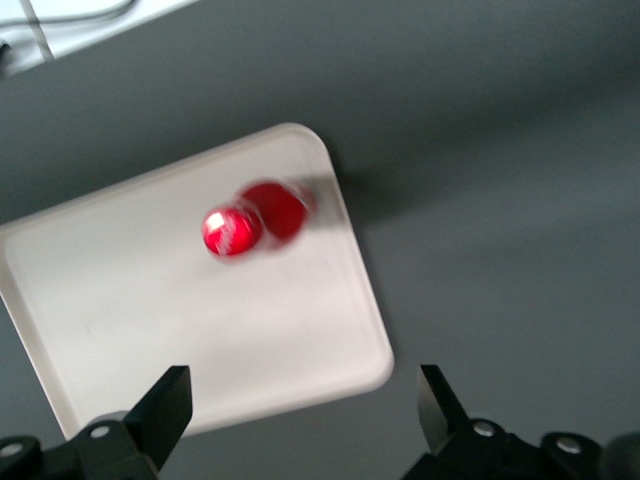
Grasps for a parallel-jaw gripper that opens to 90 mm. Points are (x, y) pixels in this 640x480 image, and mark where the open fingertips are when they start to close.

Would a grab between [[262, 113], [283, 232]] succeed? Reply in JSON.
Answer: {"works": false, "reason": "slips"}

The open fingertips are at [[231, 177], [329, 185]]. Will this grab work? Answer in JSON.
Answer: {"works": false, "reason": "slips"}

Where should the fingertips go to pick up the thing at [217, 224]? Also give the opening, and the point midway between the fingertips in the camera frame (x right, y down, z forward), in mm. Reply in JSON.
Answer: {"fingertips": [[226, 184], [265, 265]], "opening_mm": 49, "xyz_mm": [-43, -8, 214]}

